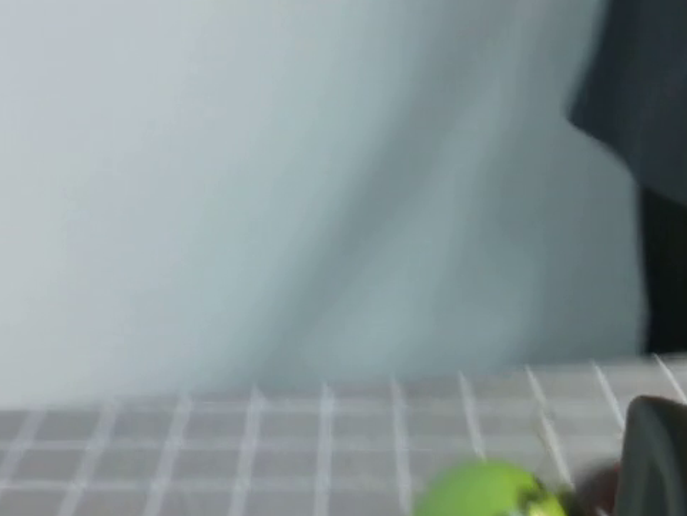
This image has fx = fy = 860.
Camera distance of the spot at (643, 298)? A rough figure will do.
The spot at (643, 298) sits about 0.81 m away.
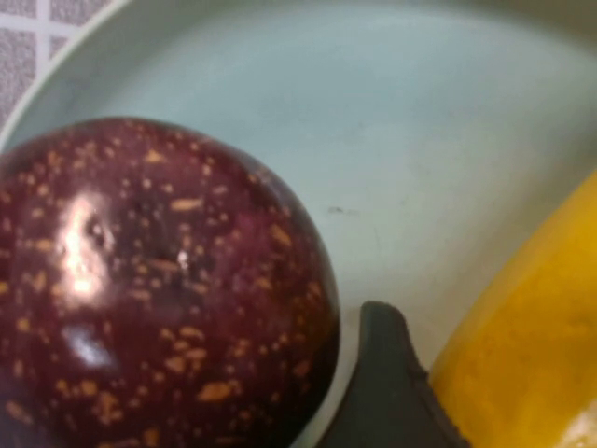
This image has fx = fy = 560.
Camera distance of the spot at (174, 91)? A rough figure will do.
The spot at (174, 91) sits about 0.14 m away.
